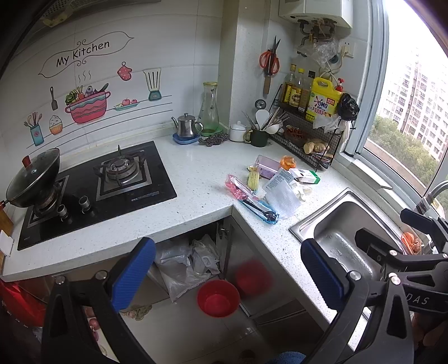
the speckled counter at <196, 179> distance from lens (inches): 22
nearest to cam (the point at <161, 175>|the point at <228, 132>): point at <161, 175>
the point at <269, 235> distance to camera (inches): 16
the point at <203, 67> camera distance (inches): 27
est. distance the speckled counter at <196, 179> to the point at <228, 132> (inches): 14
